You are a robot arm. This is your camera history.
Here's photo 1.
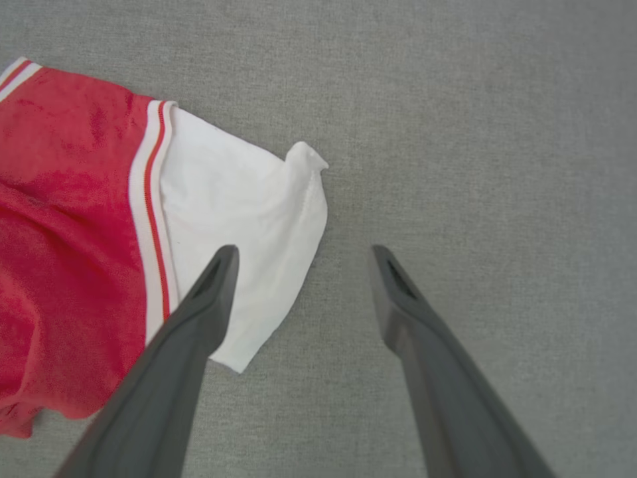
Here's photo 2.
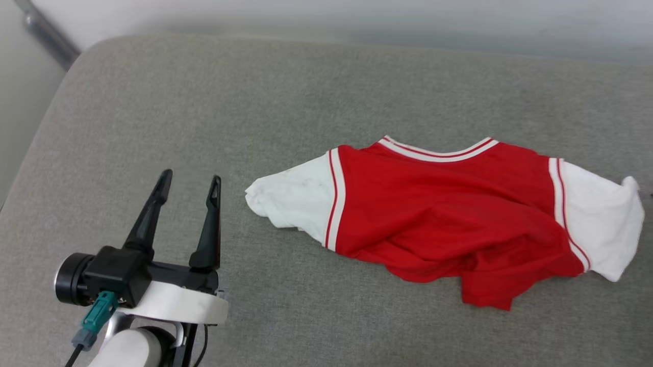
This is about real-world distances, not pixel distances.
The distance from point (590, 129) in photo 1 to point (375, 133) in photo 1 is 164 millimeters.
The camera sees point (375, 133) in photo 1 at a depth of 212 millimeters.
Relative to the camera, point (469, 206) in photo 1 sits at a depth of 218 millimeters.
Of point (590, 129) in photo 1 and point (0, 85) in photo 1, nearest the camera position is point (0, 85) in photo 1.
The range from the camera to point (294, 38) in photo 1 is 211 millimeters.
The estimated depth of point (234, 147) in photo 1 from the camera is 187 millimeters.
